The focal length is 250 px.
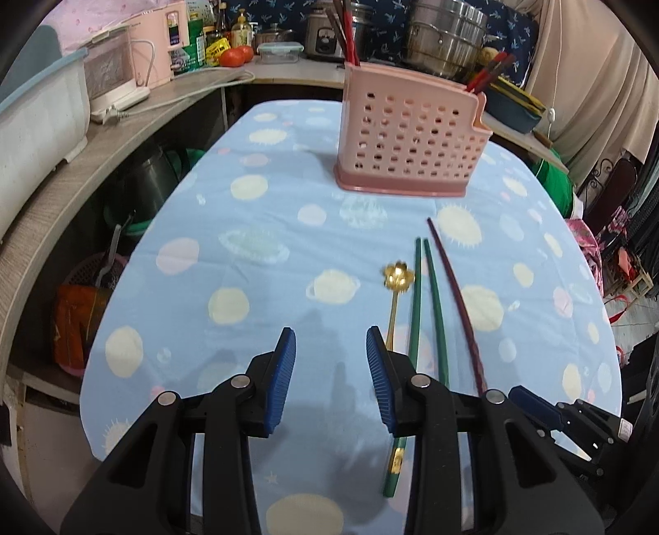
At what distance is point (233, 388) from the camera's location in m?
0.071

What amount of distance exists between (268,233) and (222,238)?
0.154 ft

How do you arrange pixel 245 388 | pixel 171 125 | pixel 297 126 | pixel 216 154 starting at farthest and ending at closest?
pixel 171 125
pixel 297 126
pixel 216 154
pixel 245 388

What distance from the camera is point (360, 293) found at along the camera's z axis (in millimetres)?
213

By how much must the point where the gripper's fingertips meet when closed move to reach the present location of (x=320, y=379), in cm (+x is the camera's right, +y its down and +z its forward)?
(-0.7, 4.5, 3.8)

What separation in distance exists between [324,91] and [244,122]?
263mm

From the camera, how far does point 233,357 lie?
0.170 m

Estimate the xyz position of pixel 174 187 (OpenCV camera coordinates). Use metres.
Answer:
(-0.395, -0.201, 0.533)

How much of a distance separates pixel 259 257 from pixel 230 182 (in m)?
0.129

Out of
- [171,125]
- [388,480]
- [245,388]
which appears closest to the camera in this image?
[245,388]

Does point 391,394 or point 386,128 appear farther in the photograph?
point 386,128

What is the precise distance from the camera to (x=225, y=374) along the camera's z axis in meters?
0.162

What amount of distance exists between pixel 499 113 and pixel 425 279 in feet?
2.514

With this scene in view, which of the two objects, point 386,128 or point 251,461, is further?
point 386,128

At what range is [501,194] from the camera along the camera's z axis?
1.102 feet

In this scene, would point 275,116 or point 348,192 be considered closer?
point 348,192

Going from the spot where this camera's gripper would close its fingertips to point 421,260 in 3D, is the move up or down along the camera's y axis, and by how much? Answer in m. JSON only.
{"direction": "up", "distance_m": 0.041}

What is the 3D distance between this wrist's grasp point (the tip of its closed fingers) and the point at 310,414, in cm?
7.2

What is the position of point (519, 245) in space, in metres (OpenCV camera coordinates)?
(0.253, -0.029, 0.270)

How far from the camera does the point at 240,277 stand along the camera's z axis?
0.688 ft

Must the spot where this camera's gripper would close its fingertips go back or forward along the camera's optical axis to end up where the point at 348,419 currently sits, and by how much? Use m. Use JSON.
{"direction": "forward", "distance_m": 0.022}

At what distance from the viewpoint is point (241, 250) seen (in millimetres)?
227

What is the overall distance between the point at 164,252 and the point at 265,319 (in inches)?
5.19

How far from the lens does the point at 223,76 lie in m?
0.419

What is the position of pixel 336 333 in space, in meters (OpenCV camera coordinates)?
(0.005, 0.051, 0.190)

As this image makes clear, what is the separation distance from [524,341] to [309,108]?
541 mm

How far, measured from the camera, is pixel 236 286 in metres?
0.204
